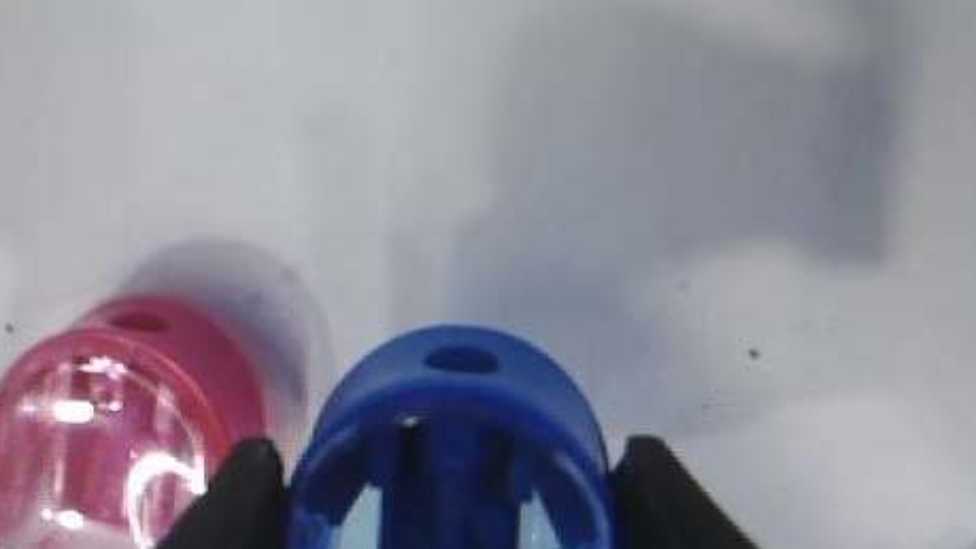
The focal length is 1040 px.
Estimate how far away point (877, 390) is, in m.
0.144
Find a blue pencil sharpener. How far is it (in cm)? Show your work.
Pixel: (451, 522)
Edges: (292, 510), (613, 522)
Size in pixels = √((613 - 292)² + (522 - 510)²) = 321 px
Actual size ≈ 3.2 cm
Depth = focal length · actual size / size in pixels = 1040 · 3.2 / 321 = 10.4 cm
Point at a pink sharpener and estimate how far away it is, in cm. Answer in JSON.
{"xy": [118, 458], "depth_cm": 14.2}
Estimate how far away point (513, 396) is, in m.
0.105
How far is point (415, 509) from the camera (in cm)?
10.3
